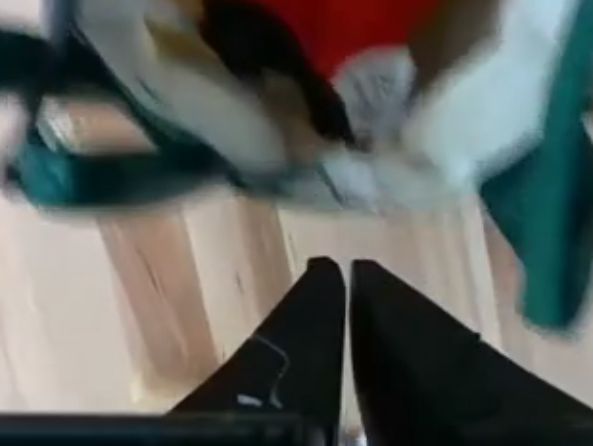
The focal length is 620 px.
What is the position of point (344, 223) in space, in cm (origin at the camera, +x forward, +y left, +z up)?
(28.0, -2.1, 0.0)

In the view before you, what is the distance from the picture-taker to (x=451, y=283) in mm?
279

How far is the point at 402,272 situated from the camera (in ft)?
0.922

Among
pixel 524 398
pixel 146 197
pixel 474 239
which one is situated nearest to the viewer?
pixel 524 398

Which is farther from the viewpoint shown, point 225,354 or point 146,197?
point 225,354

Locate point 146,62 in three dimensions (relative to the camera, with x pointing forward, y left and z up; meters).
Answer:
(0.118, 0.029, 0.031)

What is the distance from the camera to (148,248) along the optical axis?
0.296 metres

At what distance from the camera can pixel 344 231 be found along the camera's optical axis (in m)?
0.281

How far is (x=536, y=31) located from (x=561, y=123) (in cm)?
2.7

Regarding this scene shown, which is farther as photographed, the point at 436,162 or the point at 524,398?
the point at 436,162

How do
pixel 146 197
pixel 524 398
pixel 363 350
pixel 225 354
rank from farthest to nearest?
pixel 225 354 → pixel 146 197 → pixel 363 350 → pixel 524 398

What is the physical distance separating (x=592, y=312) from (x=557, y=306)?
6.58 inches

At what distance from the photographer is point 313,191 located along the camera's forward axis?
14.5 centimetres

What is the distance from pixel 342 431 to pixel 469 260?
0.332 feet

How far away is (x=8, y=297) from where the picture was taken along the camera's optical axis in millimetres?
313

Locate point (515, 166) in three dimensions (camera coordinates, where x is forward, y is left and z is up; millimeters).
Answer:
(134, -47, 12)

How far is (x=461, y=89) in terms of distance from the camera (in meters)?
0.143

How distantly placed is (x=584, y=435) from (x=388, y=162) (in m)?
0.110

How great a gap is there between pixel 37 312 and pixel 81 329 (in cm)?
2.5

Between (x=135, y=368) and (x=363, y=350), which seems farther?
(x=135, y=368)

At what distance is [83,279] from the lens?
0.305m

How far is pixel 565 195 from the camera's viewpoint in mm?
122
